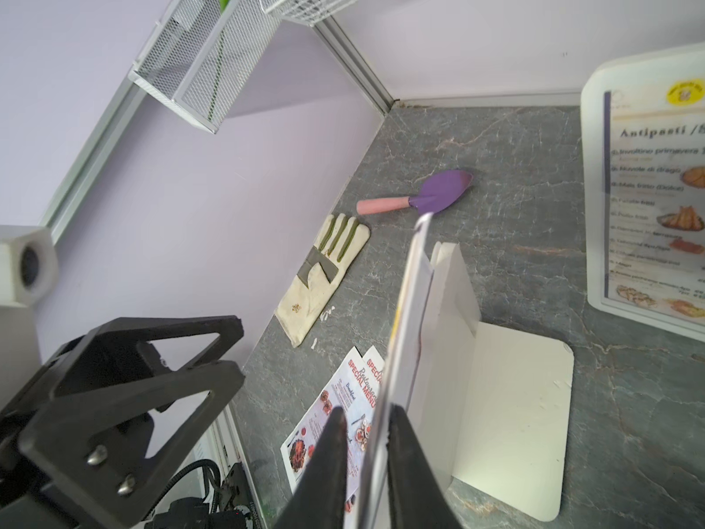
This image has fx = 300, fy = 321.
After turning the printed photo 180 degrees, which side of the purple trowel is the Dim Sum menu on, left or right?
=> Left
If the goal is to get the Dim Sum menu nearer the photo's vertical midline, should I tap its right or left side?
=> Right
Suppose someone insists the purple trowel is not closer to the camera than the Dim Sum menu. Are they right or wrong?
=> Right
